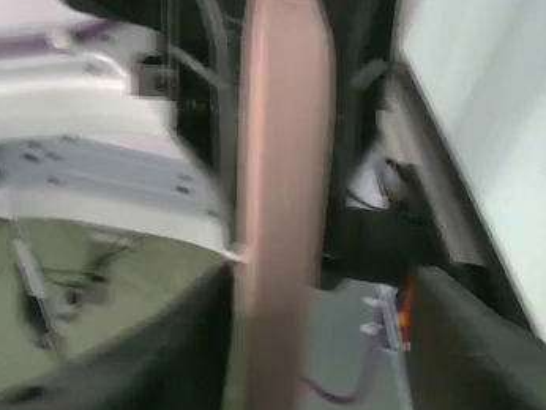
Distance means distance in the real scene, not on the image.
Query: How far off is the spot at pixel 213,301 from the spot at pixel 508,289?
Result: 12.7 inches
Query: What is the distance between the spot at pixel 59,109 and the spot at pixel 343,0, measured point to point?
Result: 9.9 inches
Query: Distance from camera to the spot at pixel 508,289 minus distance to the spot at pixel 193,300: what is it?
Result: 10.9 inches
Query: How far are the spot at pixel 131,11 and the spot at pixel 254,186 from each other?
Result: 7.4 inches
Query: Say the depth of the spot at pixel 343,0.
Result: 5.3 inches
Query: Is the spot at pixel 59,109 nearer to the point the photo was taken from than the spot at pixel 254,186? Return a boolean.
Result: false
Query: The spot at pixel 131,11 vs the spot at pixel 213,301: is the first one nearer the camera? Return a boolean.
Result: false
